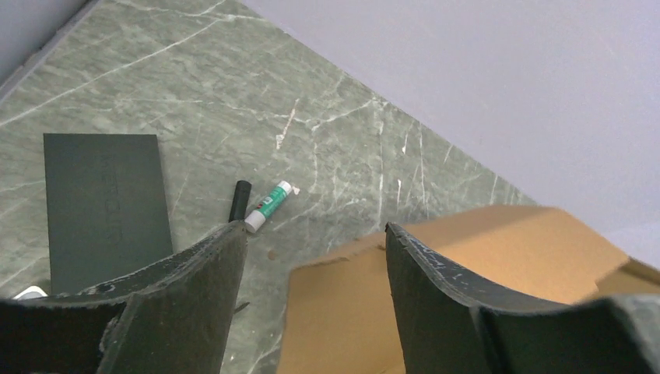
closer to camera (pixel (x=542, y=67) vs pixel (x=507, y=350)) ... Pixel (x=507, y=350).
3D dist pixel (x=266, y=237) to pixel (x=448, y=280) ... 14.4 inches.
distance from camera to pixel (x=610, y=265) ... 9.5 inches.
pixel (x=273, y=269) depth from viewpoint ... 16.6 inches.
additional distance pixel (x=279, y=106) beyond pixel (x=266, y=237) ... 3.3 inches.
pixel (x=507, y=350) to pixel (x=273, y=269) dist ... 15.3 inches.
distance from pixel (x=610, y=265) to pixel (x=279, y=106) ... 17.0 inches.
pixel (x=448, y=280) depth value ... 3.3 inches.
